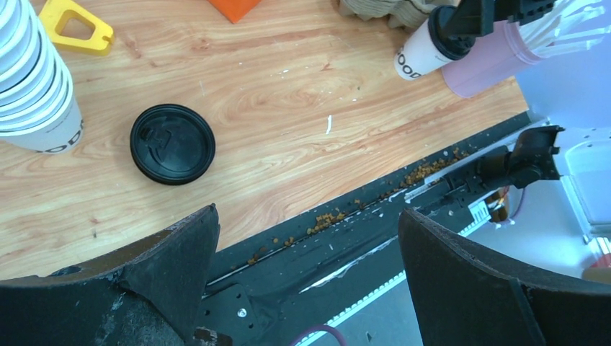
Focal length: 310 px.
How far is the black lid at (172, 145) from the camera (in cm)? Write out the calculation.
True span ≈ 9.4 cm
Opposite edges: (172, 104), (172, 184)
Span in the image = 184 - 104 = 80 px
Depth = focal length * true span / span in the image = 310 * 9.4 / 80 = 36.4 cm
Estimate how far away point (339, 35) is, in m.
0.541
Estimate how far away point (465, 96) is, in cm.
64.7
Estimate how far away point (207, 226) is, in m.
0.130
